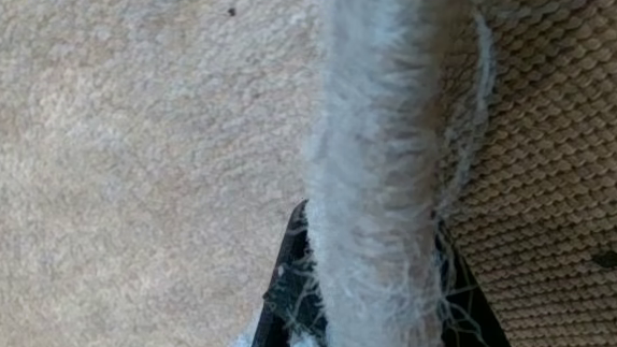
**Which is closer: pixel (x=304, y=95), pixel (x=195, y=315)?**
pixel (x=304, y=95)

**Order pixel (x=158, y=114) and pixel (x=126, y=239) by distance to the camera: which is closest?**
pixel (x=158, y=114)

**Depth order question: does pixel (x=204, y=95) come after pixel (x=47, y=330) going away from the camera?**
No.

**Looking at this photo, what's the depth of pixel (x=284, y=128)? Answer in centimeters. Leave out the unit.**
23

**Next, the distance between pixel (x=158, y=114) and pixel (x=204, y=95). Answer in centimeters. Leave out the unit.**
2

